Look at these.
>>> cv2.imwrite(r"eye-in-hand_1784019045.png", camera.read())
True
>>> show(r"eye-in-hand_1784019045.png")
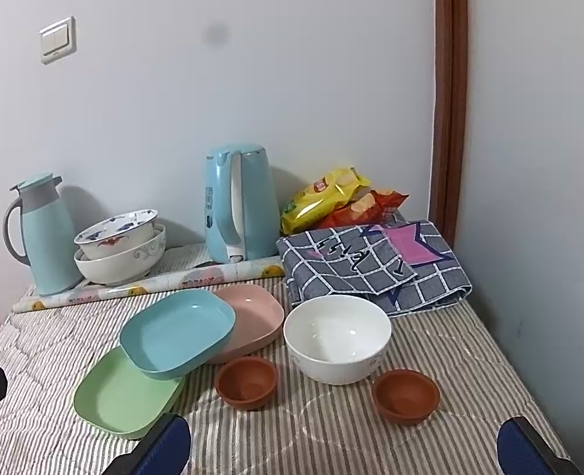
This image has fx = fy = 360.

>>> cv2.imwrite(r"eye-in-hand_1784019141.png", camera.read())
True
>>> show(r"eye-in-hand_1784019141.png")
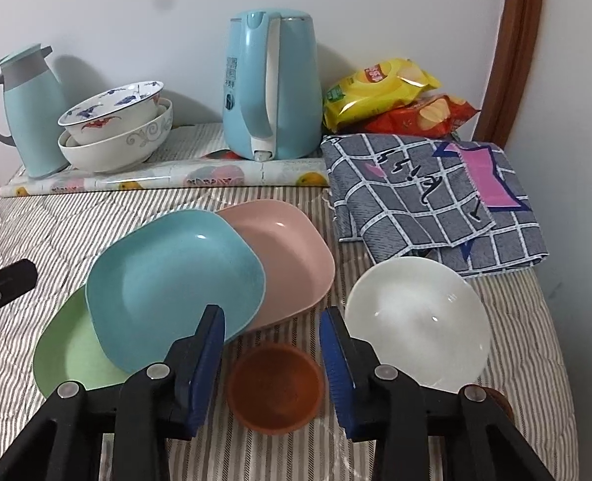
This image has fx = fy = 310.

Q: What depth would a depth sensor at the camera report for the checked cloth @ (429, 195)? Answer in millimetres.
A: 328 mm.
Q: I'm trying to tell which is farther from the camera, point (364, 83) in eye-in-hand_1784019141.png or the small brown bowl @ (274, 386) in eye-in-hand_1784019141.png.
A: Point (364, 83) in eye-in-hand_1784019141.png.
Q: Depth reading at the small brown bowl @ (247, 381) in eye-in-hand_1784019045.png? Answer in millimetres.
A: 394 mm.
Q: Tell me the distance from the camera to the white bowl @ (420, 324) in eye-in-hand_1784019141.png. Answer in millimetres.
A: 247 mm.
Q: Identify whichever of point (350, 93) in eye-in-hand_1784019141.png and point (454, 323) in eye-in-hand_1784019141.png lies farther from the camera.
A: Point (350, 93) in eye-in-hand_1784019141.png.
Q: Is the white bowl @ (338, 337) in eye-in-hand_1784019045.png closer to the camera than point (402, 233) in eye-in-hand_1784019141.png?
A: No.
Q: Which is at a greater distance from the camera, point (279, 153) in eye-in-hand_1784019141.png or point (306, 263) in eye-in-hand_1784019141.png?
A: Point (279, 153) in eye-in-hand_1784019141.png.
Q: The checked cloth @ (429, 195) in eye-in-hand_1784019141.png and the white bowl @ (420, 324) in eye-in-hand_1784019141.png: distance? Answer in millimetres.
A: 155 mm.
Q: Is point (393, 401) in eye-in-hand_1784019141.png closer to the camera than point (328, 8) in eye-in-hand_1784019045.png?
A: Yes.
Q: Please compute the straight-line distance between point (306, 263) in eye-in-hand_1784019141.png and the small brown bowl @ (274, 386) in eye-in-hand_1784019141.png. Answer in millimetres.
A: 130 mm.
